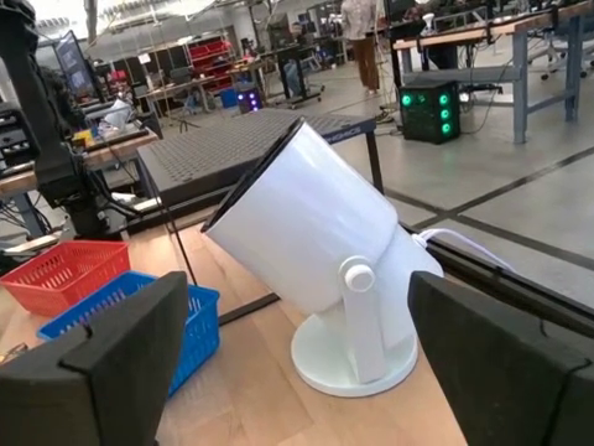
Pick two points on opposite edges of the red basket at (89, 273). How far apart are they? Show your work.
Physical span ~ 14.7 cm
Edge pixels: (18, 302), (118, 242)
Span in the image = sqrt((118 - 18)**2 + (302 - 242)**2) = 117 px
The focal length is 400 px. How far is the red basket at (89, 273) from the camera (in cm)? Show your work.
Depth = focal length * physical span / span in the image = 400 * 14.7 / 117 = 50.3 cm
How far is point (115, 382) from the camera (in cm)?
6.6
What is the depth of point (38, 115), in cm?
63.7
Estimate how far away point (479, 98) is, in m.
3.395
